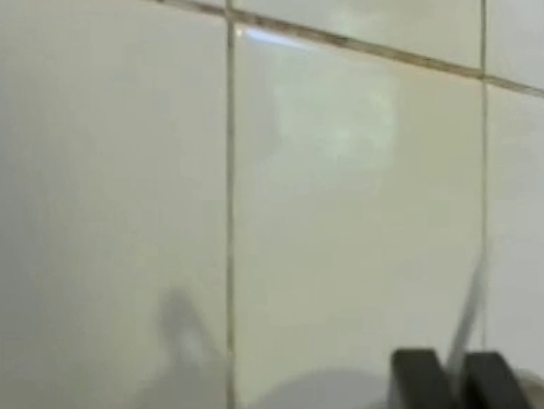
<question>Which lies at the greater depth: pixel [69, 153] or the thin handle at [470, 306]? Tell me briefly.</question>
<answer>The thin handle at [470, 306] is the more distant one.</answer>
<question>Distance of pixel [383, 276] from the lens? Tell me briefly.</question>
<answer>Maybe 29.4 cm.</answer>
<question>What's the range from the camera to pixel [453, 65]? Tell me briefly.</question>
<answer>32.3 cm.</answer>
<question>pixel [444, 254] or pixel [88, 283] nearer to camera
Tell me briefly.</question>
<answer>Should be pixel [88, 283].</answer>
